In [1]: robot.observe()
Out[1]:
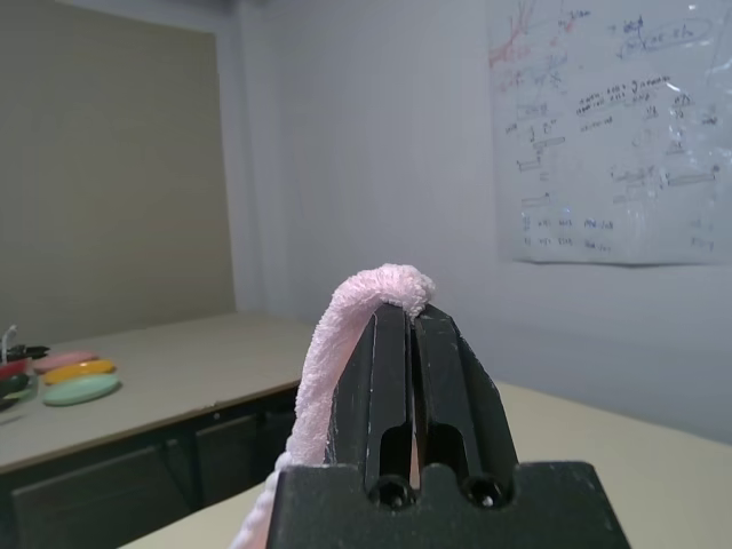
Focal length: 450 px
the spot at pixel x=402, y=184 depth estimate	1.6 m.
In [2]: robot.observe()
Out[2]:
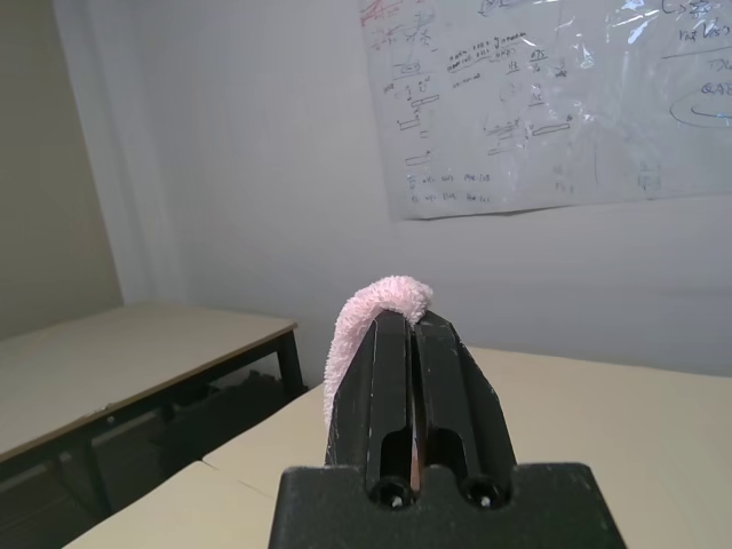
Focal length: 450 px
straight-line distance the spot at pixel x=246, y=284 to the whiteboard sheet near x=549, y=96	1.4 m.
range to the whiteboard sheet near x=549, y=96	1.0 m.
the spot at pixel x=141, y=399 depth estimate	1.0 m.
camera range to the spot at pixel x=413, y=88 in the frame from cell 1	1.5 m.
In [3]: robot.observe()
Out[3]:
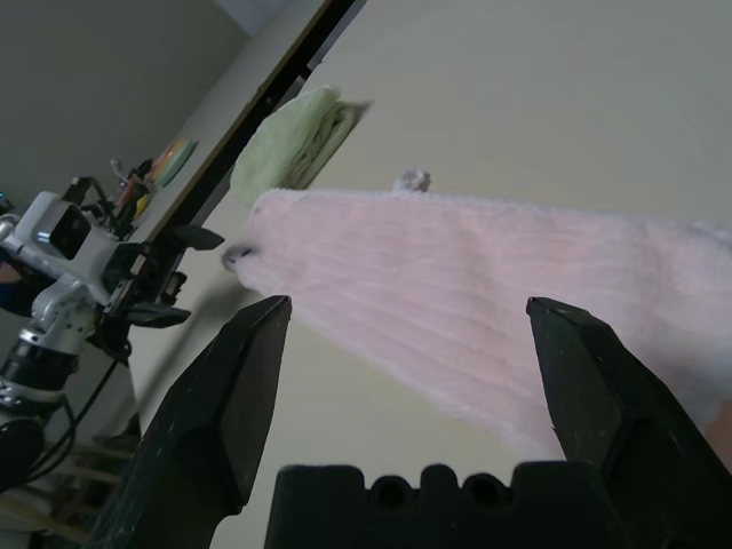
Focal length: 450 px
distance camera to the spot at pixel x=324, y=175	0.5 m.
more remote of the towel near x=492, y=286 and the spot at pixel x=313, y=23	The spot at pixel x=313, y=23.
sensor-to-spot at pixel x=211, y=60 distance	2.3 m.
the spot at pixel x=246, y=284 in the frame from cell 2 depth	1.9 m.
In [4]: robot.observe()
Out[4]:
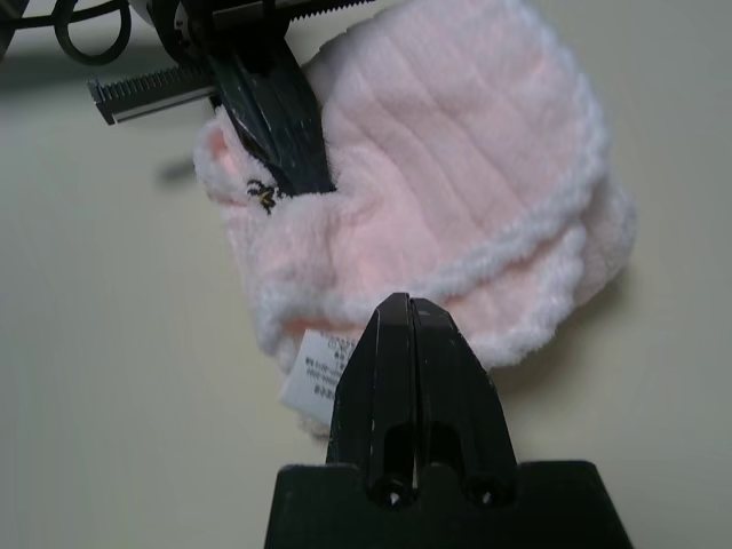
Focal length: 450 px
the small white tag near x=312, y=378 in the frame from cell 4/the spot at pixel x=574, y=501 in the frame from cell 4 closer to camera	The spot at pixel x=574, y=501 in the frame from cell 4.
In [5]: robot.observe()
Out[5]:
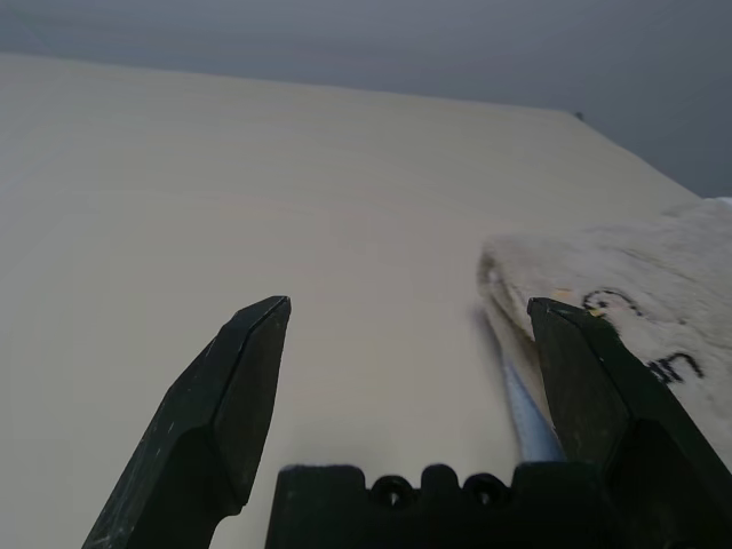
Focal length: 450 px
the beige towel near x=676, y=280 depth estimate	0.2 m.
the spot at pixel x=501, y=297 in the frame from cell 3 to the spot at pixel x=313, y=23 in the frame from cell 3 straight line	1.3 m.
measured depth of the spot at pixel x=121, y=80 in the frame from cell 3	2.1 m.
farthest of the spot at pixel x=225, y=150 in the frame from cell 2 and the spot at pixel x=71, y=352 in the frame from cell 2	The spot at pixel x=225, y=150 in the frame from cell 2.
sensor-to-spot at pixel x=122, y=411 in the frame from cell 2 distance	1.0 m.
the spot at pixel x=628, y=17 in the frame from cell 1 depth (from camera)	1.0 m.
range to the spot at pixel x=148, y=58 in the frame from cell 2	1.9 m.
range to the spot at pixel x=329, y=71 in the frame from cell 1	1.9 m.
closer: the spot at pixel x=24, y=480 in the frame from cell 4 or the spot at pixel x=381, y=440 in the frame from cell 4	The spot at pixel x=381, y=440 in the frame from cell 4.
